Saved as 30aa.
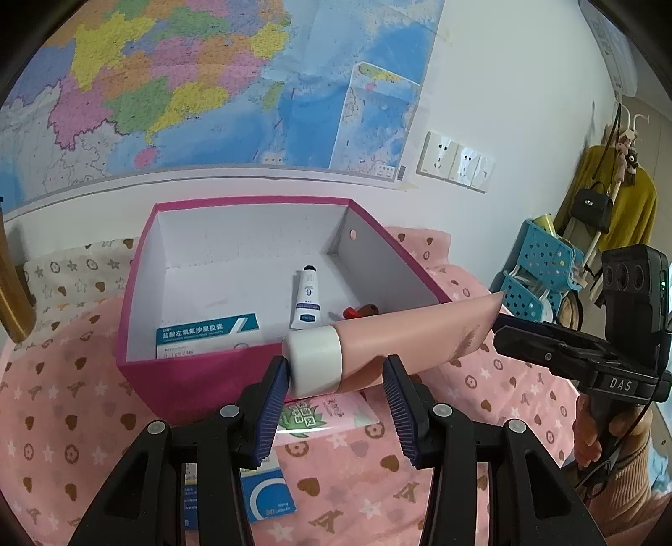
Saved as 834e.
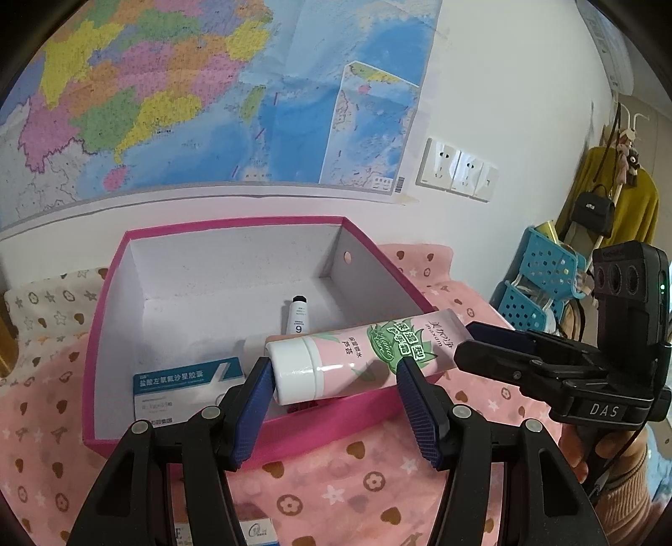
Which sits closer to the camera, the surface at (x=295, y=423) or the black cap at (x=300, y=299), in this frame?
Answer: The nearer to the camera, of the surface at (x=295, y=423) and the black cap at (x=300, y=299), is the surface at (x=295, y=423).
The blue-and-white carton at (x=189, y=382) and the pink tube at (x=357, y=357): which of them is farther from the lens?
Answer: Between the blue-and-white carton at (x=189, y=382) and the pink tube at (x=357, y=357), the one lying at greater depth is the blue-and-white carton.
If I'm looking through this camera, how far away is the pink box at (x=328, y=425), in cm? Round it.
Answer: From the lens, the pink box at (x=328, y=425) is about 17 cm away.
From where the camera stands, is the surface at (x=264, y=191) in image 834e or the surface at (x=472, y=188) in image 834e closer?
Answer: Of the surface at (x=472, y=188) in image 834e and the surface at (x=264, y=191) in image 834e, the one nearer the lens is the surface at (x=264, y=191) in image 834e.
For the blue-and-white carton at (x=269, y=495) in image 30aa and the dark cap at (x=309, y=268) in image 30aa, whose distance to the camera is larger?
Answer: Given the blue-and-white carton at (x=269, y=495) in image 30aa and the dark cap at (x=309, y=268) in image 30aa, the farther one from the lens is the dark cap.
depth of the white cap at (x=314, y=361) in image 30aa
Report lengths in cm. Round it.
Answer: The range from the camera to the white cap at (x=314, y=361) in image 30aa is 11 cm.
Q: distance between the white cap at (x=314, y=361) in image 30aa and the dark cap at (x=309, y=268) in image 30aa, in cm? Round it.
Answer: The white cap at (x=314, y=361) in image 30aa and the dark cap at (x=309, y=268) in image 30aa are 26 cm apart.
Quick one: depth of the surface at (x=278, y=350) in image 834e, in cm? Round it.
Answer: Looking through the camera, the surface at (x=278, y=350) in image 834e is about 12 cm away.
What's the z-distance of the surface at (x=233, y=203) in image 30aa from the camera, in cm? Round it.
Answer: The picture puts the surface at (x=233, y=203) in image 30aa at a depth of 31 cm.
